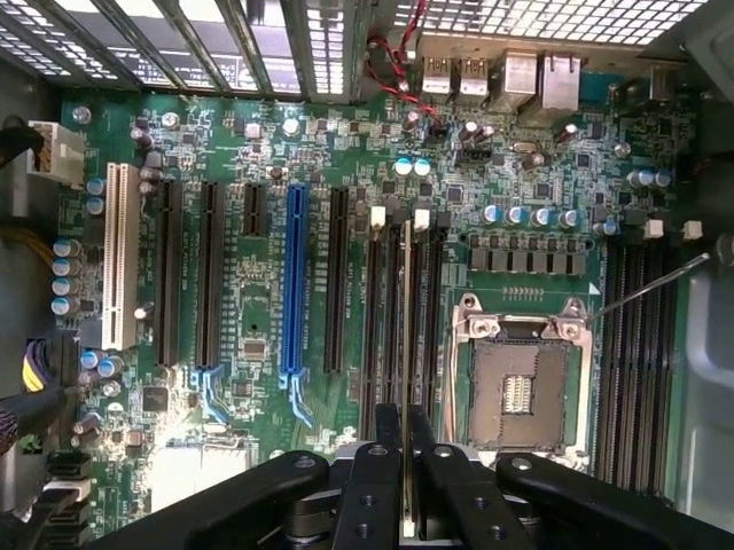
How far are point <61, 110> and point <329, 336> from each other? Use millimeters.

Approximately 170 mm.

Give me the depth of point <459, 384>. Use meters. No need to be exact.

Approximately 0.23 m.

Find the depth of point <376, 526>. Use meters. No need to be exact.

Approximately 0.08 m.

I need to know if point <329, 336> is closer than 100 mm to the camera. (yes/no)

No.

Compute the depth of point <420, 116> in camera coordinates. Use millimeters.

Approximately 224 mm.

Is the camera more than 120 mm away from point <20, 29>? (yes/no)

Yes.

